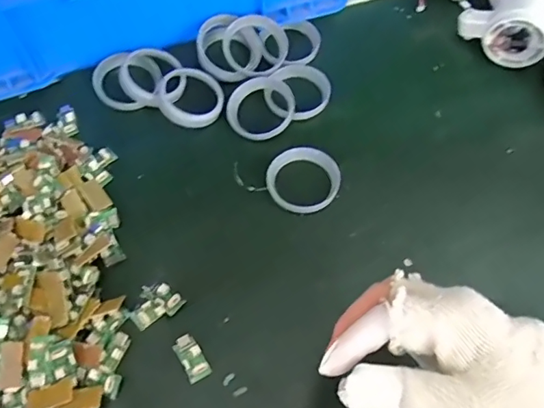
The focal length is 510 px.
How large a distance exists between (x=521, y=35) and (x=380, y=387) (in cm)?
37.4

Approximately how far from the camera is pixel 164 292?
37.9 centimetres

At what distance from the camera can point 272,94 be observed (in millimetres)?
475

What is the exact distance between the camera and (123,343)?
1.174 ft

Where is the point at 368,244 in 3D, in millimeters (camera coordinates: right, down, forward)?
(78, 33, 413)

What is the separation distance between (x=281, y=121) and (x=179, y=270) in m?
0.167

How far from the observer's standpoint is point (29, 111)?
476mm

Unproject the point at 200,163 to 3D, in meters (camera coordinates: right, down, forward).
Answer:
(-0.062, -0.035, 0.442)

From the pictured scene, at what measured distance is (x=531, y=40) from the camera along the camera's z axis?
470mm

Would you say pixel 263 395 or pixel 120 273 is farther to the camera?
pixel 120 273

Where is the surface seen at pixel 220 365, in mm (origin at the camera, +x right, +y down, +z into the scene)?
(-36, 114, 361)

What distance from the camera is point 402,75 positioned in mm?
510

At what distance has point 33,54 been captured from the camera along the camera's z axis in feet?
1.509

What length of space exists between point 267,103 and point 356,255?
166mm

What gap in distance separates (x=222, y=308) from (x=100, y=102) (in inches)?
9.18

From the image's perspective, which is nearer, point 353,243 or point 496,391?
point 496,391

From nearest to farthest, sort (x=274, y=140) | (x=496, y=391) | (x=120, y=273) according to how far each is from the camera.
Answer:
(x=496, y=391), (x=120, y=273), (x=274, y=140)

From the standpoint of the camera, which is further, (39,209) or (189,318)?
(39,209)

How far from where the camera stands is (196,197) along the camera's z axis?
0.425 meters

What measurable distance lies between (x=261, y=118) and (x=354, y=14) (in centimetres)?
16.8

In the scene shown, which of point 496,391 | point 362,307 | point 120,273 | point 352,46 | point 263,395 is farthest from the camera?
point 352,46

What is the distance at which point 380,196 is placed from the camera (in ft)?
1.447

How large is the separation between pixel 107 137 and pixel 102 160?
2.9 cm
